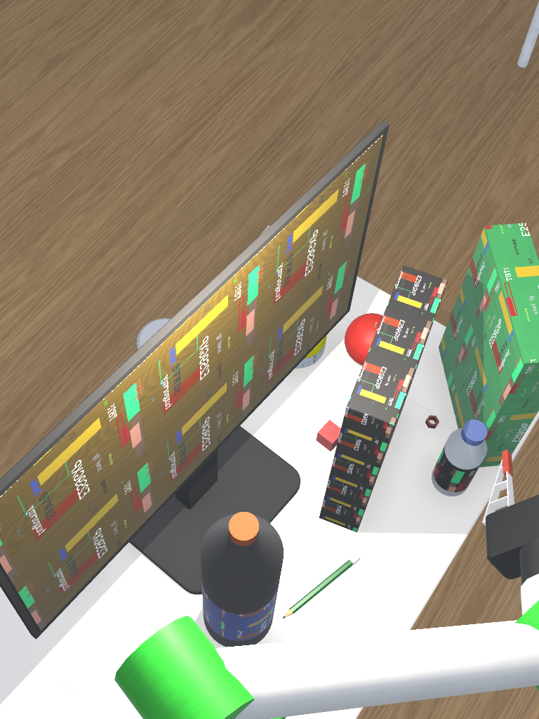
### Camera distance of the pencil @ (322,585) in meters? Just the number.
1.25

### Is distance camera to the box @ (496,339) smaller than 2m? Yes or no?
yes

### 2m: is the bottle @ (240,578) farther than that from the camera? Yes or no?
no

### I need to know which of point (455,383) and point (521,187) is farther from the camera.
point (521,187)

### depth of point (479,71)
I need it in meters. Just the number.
2.70

